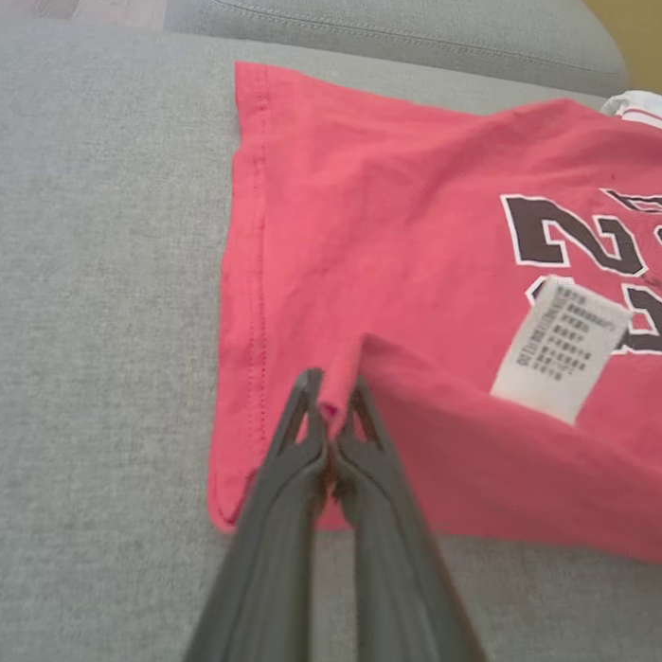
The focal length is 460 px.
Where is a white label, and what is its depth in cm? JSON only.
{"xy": [561, 347], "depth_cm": 11.5}
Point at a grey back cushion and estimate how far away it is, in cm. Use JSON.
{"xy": [386, 18], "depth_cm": 47.4}
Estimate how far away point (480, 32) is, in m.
0.497
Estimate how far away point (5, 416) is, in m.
0.152
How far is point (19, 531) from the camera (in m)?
0.137
